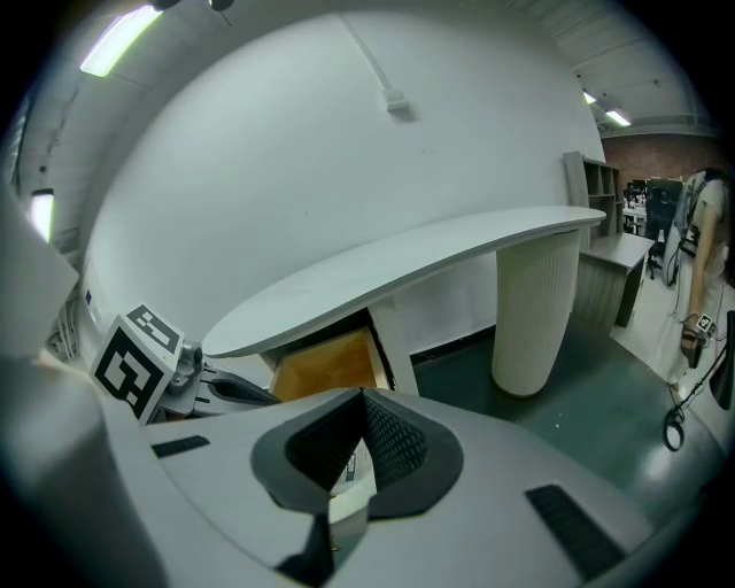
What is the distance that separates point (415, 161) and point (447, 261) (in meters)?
0.679

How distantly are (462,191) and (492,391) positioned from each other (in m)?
0.957

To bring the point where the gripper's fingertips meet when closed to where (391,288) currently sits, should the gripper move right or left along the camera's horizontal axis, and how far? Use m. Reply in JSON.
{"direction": "right", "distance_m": 0.040}

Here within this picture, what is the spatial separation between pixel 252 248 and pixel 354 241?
0.493 meters

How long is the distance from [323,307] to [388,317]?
18.7 cm

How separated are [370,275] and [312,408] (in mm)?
216

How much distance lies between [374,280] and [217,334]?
1.072ft

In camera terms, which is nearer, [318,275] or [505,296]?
[318,275]

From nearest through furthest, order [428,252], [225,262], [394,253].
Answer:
1. [428,252]
2. [394,253]
3. [225,262]

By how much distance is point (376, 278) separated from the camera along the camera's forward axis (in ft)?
0.787

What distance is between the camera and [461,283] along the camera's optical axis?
2.767ft

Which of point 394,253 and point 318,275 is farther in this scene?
point 318,275

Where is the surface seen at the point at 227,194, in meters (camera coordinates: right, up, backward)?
(-0.644, 0.514, -0.613)

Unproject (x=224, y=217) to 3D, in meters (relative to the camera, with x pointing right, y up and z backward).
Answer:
(-0.677, 0.416, -0.654)

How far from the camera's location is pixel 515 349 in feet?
1.793

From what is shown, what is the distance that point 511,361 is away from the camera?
574 mm

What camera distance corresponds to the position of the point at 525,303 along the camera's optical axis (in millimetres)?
453

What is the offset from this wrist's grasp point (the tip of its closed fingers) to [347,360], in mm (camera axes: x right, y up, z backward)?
(-33, -83, -295)

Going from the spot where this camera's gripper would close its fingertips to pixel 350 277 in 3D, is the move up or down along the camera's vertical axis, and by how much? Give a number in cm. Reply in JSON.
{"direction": "up", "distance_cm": 9.8}

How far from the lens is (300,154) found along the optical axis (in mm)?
578

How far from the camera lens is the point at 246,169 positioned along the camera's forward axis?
579 mm

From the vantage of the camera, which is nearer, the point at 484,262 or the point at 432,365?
the point at 484,262

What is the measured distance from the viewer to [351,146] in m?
0.576

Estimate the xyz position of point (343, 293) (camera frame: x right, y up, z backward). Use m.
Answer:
(-0.027, 0.013, -0.231)

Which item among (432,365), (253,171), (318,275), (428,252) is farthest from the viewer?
(432,365)

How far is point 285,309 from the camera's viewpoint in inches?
10.37

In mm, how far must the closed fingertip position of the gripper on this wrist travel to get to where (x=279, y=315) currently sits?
187
